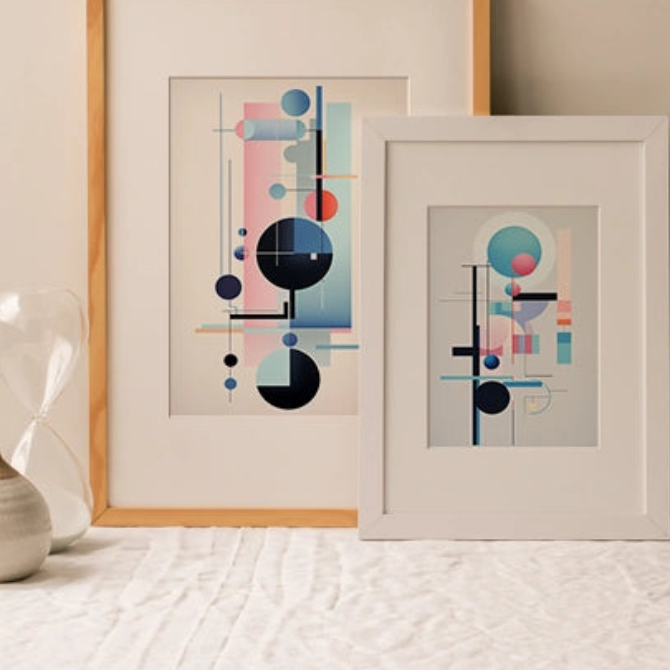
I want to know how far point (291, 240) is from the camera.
Depth: 143.1 centimetres.
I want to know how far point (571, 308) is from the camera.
Depth: 138.8 centimetres.
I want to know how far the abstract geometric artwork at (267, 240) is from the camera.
Depth: 143.2 centimetres.
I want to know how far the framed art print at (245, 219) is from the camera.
Depth: 143.4 centimetres.
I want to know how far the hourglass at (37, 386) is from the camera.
Depth: 136.0 centimetres.
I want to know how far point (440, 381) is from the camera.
Depth: 138.0 centimetres.
